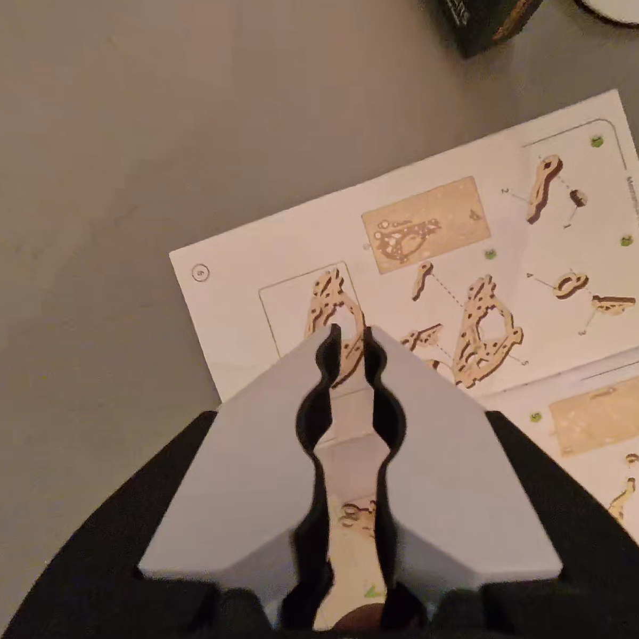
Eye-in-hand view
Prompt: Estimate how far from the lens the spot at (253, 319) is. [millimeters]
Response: That's 165 mm.

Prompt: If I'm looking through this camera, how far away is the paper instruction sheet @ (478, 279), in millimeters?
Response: The depth is 154 mm.

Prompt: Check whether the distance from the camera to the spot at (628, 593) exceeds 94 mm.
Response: No

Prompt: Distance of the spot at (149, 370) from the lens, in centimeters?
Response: 17 cm from the camera.

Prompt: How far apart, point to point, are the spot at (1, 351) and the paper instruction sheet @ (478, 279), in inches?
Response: The distance is about 7 in.

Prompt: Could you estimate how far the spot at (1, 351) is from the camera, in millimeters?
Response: It's roughly 178 mm from the lens.

